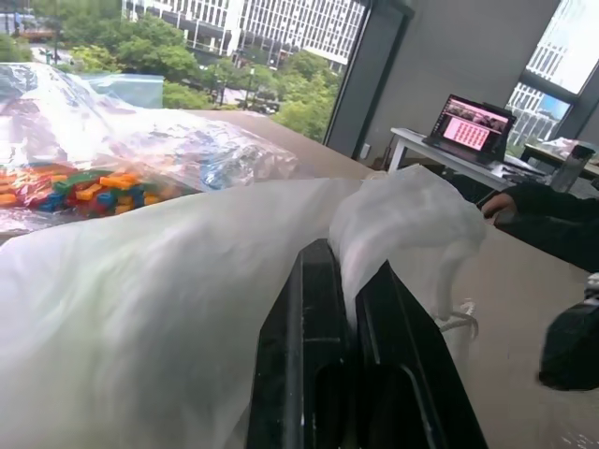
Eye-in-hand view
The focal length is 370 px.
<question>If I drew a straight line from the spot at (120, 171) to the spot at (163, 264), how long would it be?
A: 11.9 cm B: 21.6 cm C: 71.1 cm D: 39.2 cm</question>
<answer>B: 21.6 cm</answer>
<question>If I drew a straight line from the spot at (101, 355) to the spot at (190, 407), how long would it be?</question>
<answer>2.2 cm.</answer>
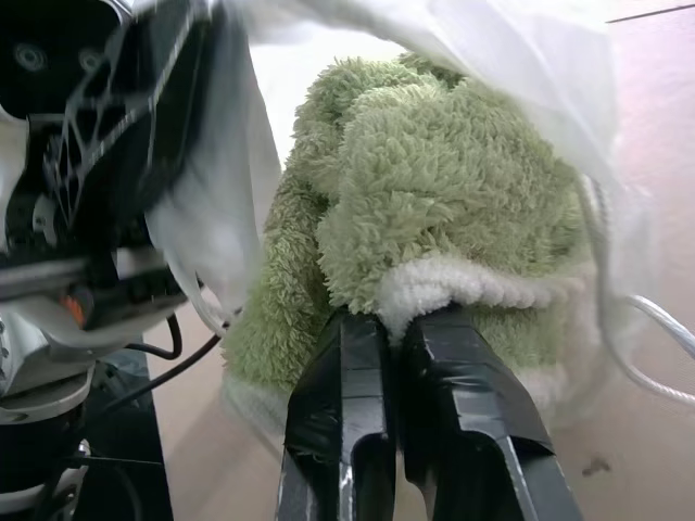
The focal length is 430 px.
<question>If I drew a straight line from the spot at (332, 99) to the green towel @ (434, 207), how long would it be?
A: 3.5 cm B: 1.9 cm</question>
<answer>A: 3.5 cm</answer>
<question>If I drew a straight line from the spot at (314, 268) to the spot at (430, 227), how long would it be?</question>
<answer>2.5 cm.</answer>
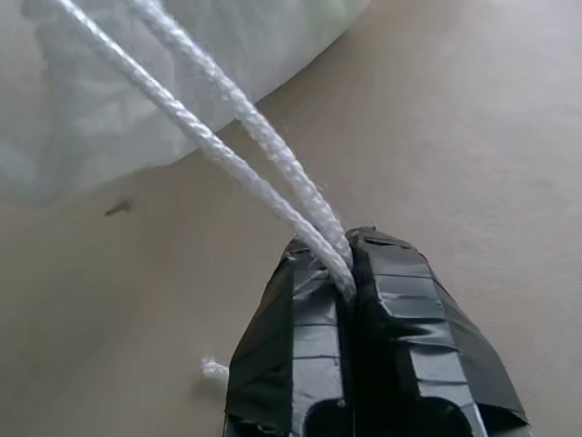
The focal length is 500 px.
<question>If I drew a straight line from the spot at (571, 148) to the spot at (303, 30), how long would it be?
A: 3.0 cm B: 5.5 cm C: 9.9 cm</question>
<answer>C: 9.9 cm</answer>
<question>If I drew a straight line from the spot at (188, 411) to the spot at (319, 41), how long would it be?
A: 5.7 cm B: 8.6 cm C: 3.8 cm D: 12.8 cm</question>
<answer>D: 12.8 cm</answer>
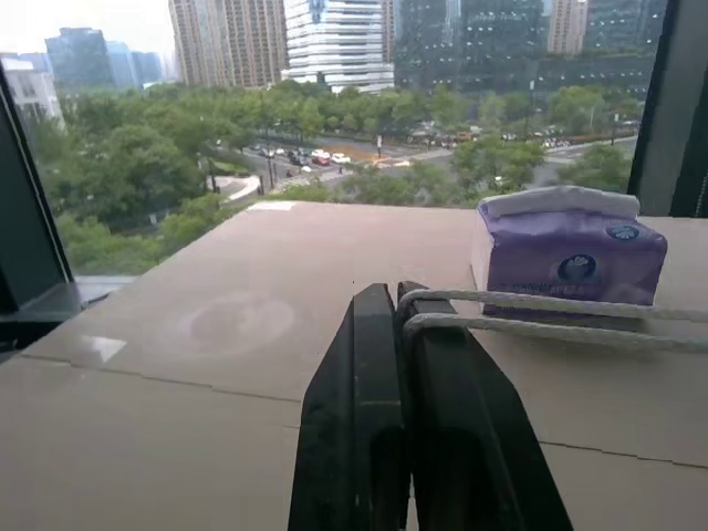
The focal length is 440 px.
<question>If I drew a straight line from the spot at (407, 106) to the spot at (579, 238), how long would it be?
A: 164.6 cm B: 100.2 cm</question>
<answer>B: 100.2 cm</answer>
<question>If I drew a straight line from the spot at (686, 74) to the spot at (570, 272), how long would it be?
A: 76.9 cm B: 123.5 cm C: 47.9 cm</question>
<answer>A: 76.9 cm</answer>
